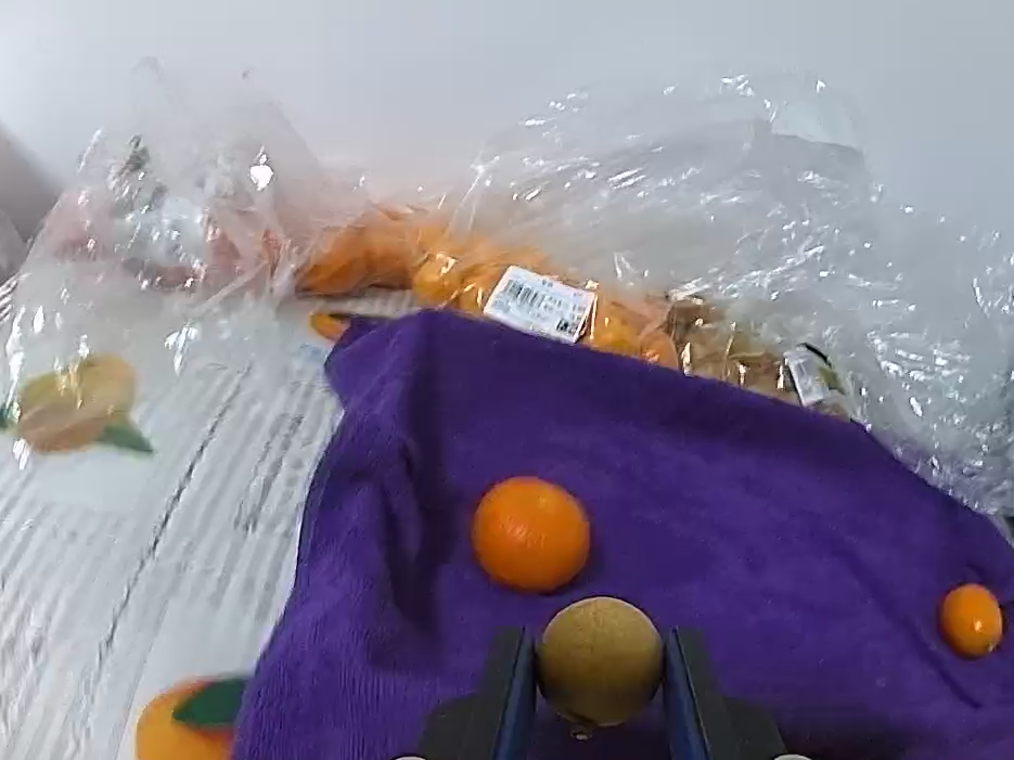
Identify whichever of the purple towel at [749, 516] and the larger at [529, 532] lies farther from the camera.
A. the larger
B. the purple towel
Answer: B. the purple towel
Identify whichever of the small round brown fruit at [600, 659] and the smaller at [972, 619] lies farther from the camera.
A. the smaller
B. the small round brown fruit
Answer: A. the smaller
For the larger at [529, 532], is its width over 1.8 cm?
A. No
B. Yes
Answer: B. Yes
